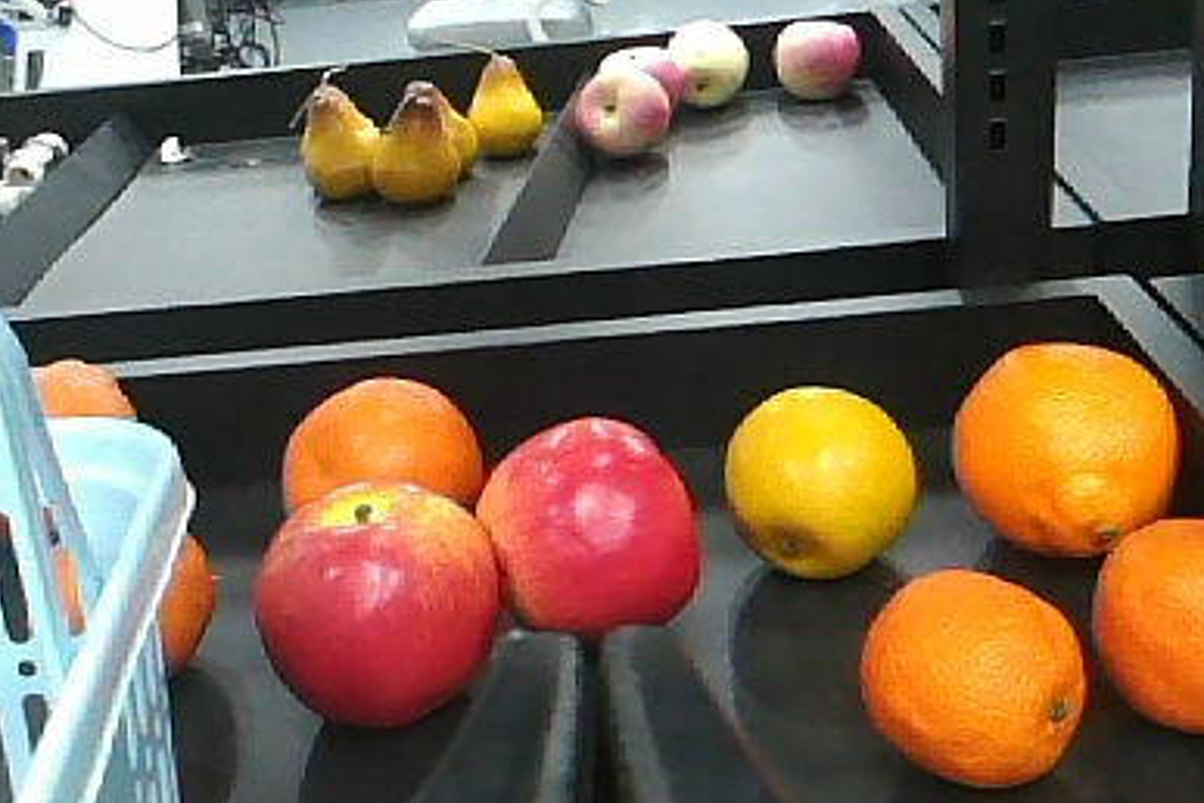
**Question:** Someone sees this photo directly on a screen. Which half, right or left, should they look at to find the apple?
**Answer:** left

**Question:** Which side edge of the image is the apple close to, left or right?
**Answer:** left

